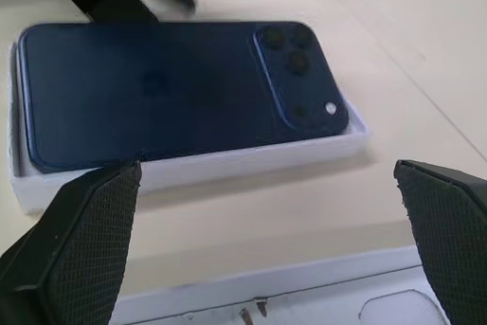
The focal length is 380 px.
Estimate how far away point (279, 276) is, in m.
0.15
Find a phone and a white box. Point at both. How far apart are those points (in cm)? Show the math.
Phone: pixel (128, 91), depth ~ 17.2 cm
White box: pixel (35, 188), depth ~ 14.3 cm
Gap across the image ~ 5.0 cm
Depth gap = 17.2 - 14.3 = 2.9 cm
Total distance = sqrt(gap across the image**2 + depth gap**2) = sqrt(5.0**2 + 2.9**2) = 5.8 cm
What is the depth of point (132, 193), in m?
0.09
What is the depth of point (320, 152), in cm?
19.4
